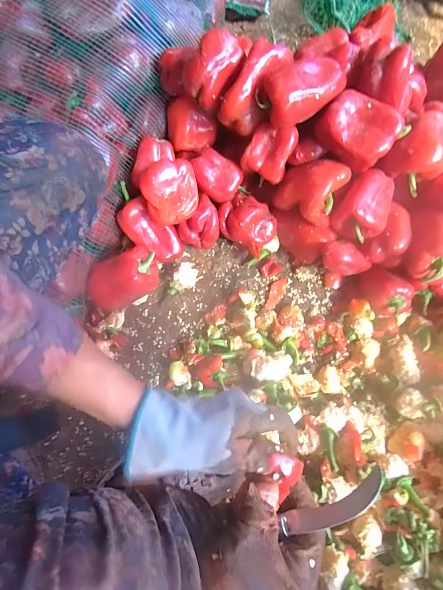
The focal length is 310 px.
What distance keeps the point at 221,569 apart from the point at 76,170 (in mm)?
356

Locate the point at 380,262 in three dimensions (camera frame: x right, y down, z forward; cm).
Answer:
(23.4, -4.8, 46.1)

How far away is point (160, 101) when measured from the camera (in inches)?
17.77

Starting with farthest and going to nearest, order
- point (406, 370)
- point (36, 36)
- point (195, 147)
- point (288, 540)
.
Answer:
point (195, 147) → point (406, 370) → point (36, 36) → point (288, 540)

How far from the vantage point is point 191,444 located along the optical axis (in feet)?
0.828

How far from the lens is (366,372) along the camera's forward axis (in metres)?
0.466

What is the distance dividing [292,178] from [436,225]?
0.641 ft

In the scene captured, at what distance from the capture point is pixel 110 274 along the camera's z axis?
44.4cm

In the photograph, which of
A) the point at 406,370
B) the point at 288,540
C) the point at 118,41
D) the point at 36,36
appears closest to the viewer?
the point at 288,540

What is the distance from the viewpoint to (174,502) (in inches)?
10.69

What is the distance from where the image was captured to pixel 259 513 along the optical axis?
0.241 m

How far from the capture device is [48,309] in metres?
0.248

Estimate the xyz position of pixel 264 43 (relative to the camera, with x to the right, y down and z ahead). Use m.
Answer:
(0.050, -0.291, 0.358)

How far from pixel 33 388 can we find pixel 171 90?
0.416 meters

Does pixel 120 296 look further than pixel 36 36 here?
Yes

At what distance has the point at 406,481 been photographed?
38.0 cm

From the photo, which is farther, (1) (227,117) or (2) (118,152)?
(2) (118,152)

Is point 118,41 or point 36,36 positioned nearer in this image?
point 36,36

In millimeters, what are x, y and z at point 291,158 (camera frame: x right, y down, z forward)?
(98, -192, 437)

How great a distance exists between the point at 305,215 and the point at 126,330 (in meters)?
0.331

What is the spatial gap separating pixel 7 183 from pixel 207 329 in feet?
1.073

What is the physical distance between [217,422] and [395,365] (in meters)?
0.321

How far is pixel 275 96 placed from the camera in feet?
1.155
